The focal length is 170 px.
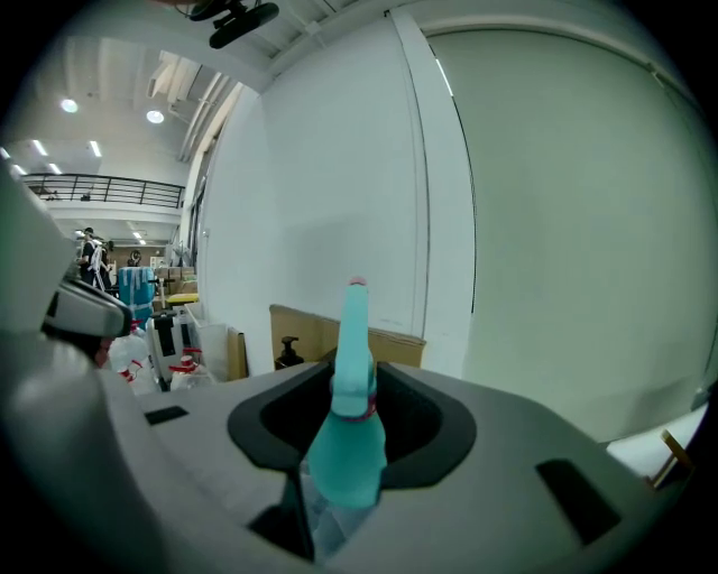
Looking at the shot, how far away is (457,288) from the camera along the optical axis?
32.6cm

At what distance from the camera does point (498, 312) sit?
31.3 centimetres

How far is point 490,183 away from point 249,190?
1134mm

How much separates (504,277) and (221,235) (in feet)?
5.337

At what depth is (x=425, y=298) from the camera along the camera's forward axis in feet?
1.218

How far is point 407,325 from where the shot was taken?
0.402m

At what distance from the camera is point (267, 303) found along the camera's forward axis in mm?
717

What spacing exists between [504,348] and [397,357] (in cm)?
25.6

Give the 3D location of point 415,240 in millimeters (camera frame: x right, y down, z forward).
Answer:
(134, -104, 385)

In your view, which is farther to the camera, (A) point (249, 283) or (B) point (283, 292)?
(A) point (249, 283)

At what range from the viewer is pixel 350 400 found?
0.075 meters

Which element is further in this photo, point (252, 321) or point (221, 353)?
point (221, 353)

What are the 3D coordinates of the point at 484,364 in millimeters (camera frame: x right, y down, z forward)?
(293, 191, 323)

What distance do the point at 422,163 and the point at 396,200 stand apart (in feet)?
0.387

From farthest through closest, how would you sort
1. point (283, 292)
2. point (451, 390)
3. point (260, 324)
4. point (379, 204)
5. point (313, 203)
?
point (260, 324) → point (283, 292) → point (313, 203) → point (379, 204) → point (451, 390)

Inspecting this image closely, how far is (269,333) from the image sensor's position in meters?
0.723

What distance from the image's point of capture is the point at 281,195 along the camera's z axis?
2.141ft

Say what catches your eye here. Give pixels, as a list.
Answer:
- spray bottle [349, 433]
